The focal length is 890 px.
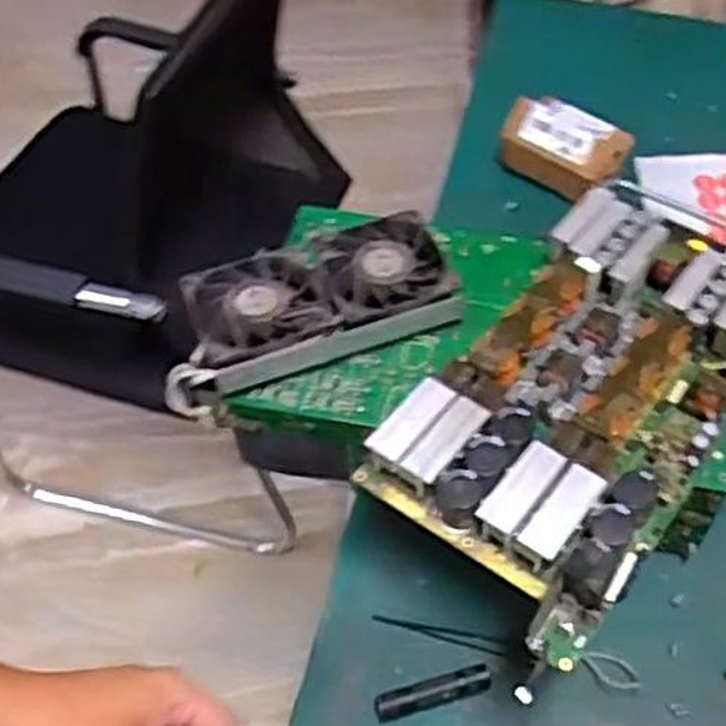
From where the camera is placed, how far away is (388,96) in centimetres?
233.1

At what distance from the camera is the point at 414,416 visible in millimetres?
607

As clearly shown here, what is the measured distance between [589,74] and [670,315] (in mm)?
521

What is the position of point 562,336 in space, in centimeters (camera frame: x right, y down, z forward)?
(15.5, -1.8, 66.6)

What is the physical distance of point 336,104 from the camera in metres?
2.35

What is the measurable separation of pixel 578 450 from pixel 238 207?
1.06 metres

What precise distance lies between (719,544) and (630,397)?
183mm

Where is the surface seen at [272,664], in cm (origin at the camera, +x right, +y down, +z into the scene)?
(-13.9, 49.5, 143.3)

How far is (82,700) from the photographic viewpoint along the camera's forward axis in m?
0.44

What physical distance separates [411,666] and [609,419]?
24.1 centimetres

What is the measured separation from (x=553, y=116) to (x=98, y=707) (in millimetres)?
716

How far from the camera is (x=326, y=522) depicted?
5.022ft

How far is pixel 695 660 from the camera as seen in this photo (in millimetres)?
627

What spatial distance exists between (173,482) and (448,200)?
840 millimetres

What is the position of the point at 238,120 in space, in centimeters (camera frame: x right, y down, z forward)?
(-18.0, -36.8, 147.5)

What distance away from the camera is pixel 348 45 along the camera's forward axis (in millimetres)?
2424

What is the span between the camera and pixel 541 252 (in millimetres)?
746

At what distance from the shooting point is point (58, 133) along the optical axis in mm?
1594
